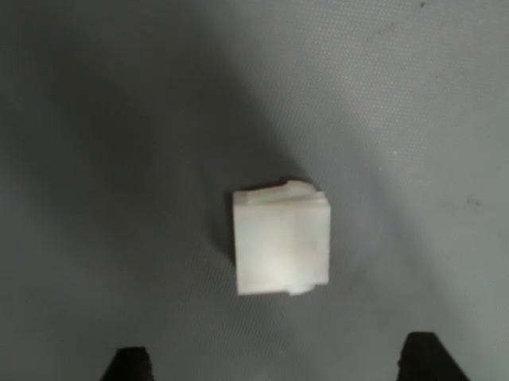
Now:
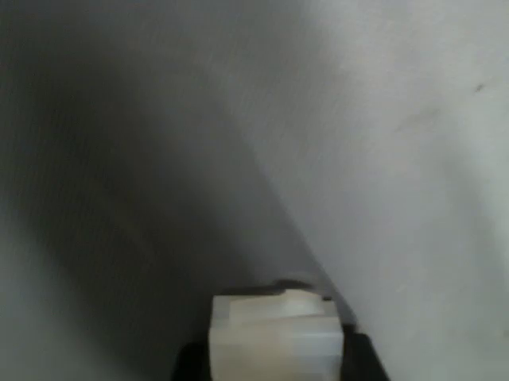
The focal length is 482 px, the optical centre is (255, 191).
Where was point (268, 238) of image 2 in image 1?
[277, 137]
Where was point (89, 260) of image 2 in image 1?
[142, 161]
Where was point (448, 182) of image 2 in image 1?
[413, 82]
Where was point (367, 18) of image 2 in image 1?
out of view
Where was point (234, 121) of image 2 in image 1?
[247, 42]
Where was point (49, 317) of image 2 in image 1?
[113, 210]
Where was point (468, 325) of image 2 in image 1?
[438, 201]
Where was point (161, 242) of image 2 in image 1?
[196, 144]
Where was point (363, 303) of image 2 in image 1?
[354, 187]
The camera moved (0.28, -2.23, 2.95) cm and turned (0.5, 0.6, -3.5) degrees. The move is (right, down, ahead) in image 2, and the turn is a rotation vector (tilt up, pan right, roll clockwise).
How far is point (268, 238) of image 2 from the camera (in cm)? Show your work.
In image 1: (277, 137)
Lens distortion: small
With the camera's turn undone = (277, 137) rotated by (-0.5, -0.6, 3.5) degrees = (275, 143)
Shift in y = 143 - 238 = -95 px
Pixels from centre = 143 - 191 = -48 px
Depth = (focal length · move down - pixels from centre · move ahead) / shift = (482 · (-2.23) - (-48) · 2.95) / (-95) = (-1074.86 - (-141.6)) / (-95) = -933.26 / (-95) = 9.8 cm
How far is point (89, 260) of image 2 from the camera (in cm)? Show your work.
In image 1: (142, 161)
Lens distortion: small
With the camera's turn undone = (142, 161) rotated by (-0.5, -0.6, 3.5) degrees = (139, 158)
Shift in y = 158 - 260 = -102 px
Pixels from centre = 158 - 191 = -33 px
Depth = (focal length · move down - pixels from centre · move ahead) / shift = (482 · (-2.23) - (-33) · 2.95) / (-102) = (-1074.86 - (-97.35)) / (-102) = -977.51 / (-102) = 9.6 cm
